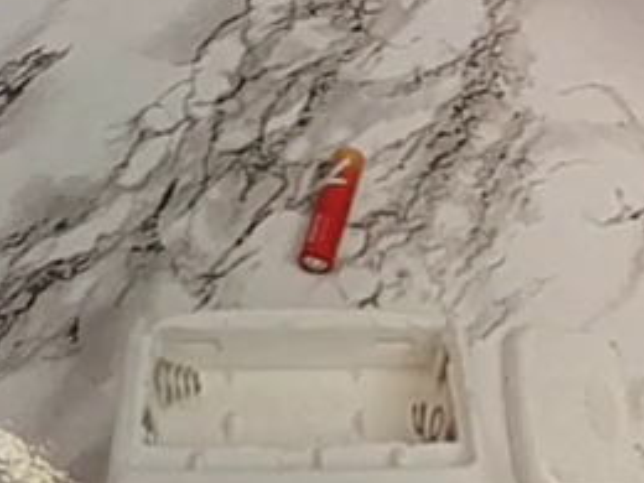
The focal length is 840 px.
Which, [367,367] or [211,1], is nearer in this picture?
[367,367]

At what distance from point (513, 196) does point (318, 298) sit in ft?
0.252

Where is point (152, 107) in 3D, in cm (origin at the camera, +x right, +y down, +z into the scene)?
(-5.6, -4.5, 27.1)

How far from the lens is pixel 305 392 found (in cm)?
13.2

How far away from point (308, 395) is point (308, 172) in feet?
0.456

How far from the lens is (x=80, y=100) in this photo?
0.271 meters

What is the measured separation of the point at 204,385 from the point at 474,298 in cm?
12.8

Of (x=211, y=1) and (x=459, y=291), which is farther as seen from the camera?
(x=211, y=1)

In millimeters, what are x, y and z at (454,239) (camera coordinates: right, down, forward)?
(40, -1, 254)

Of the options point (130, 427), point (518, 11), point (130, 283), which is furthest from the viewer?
point (518, 11)

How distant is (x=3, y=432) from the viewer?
20.2cm

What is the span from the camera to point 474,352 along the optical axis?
0.232 m

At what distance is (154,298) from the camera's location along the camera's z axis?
0.230 meters

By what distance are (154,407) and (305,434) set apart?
0.024 metres

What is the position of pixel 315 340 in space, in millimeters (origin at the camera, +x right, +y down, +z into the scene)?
(-1, 16, 134)

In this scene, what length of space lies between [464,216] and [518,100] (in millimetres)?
62

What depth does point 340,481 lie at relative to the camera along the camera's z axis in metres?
0.106

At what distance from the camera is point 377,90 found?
0.288 meters

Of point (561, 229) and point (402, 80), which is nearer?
point (561, 229)

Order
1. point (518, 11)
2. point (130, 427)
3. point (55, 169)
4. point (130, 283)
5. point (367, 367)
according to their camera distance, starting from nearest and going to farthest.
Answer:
point (130, 427), point (367, 367), point (130, 283), point (55, 169), point (518, 11)

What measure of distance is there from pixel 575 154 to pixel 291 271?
113mm

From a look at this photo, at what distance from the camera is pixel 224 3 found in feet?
1.007

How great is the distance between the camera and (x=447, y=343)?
0.429 feet
